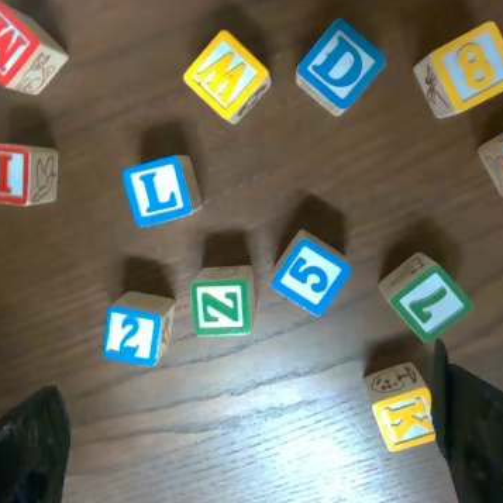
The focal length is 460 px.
Question: Where is the blue-lettered cube @ 313,271 left-right relative to the gripper fingers, and how far? Use a full sentence.
Answer: The arm's lateral step to align the jaws with the blue-lettered cube @ 313,271 is 0.037m to the right.

Question: After a 0.09m push forward along its pointing axis, is the end effector still shy of the yellow cube @ 228,78? Yes or no?
Answer: yes

Question: The gripper should point straight at the yellow cube @ 228,78. How far must it move in each in-plane direction? Use a full sentence.
Answer: The alignment correction needed for the yellow cube @ 228,78 in the end effector's frame is 0.005m to the left and 0.054m up.

Question: Does the TCP fall short of the blue-lettered cube @ 313,271 after 0.3m along its heading? Yes or no?
Answer: no

